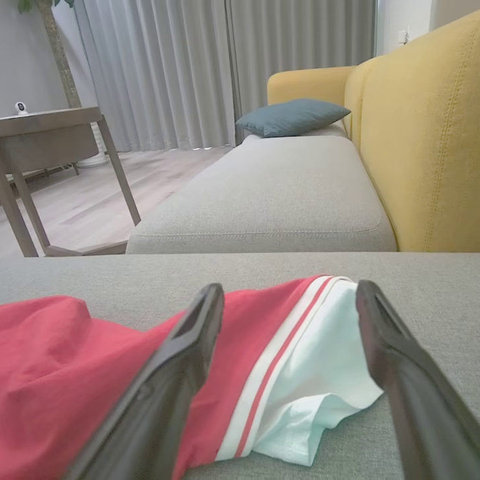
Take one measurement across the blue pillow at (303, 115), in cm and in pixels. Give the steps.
True span ≈ 53.2 cm
Opposite edges: (244, 129), (343, 106)
Span in the image = √((343 - 244)² + (129 - 106)²) = 102 px
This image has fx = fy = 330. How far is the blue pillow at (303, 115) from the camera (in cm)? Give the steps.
Distance = focal length · true span / span in the image = 330 · 53.2 / 102 = 172.1 cm
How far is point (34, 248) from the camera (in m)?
1.026
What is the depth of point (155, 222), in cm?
69.0
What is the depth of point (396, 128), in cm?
70.6
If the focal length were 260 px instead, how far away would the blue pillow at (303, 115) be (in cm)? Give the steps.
Distance = focal length · true span / span in the image = 260 · 53.2 / 102 = 135.6 cm
